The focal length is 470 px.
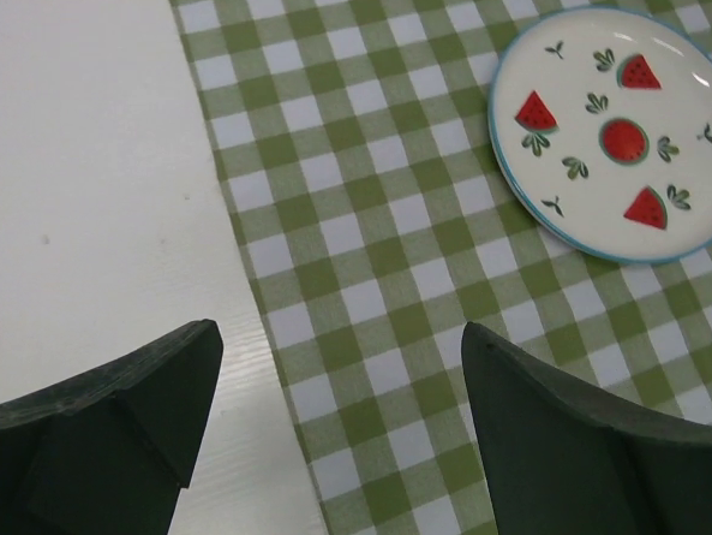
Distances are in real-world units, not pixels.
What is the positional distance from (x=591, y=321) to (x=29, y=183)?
39.1cm

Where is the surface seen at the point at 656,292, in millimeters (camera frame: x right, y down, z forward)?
(218, 18, 338)

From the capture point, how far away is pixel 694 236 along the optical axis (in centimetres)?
33.9

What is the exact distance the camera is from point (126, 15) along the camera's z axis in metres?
0.341

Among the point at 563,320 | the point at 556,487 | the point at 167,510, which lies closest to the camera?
the point at 556,487

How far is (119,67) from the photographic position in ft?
1.086

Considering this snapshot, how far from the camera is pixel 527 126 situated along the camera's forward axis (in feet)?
1.146

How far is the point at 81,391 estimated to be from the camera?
0.282 ft

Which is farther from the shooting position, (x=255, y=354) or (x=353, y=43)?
(x=353, y=43)

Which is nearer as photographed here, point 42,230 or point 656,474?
point 656,474

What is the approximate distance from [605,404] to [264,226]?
26.1 centimetres

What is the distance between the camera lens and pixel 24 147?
0.310m

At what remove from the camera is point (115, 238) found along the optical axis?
0.303 metres

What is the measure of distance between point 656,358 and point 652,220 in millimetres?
100

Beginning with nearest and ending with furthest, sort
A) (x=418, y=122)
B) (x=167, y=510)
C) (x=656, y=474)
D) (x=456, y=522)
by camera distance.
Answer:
(x=656, y=474) < (x=167, y=510) < (x=456, y=522) < (x=418, y=122)

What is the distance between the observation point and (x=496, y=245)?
1.091 feet

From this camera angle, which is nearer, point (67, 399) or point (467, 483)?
point (67, 399)

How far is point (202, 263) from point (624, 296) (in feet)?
0.968

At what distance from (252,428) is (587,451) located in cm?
25.0

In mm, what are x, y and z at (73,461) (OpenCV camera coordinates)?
(-44, 30, 72)

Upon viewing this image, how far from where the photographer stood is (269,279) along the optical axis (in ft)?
1.010

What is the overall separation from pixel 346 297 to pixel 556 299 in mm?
147

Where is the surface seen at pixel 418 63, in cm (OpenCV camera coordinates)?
(4.8, -15.5, 36.0)
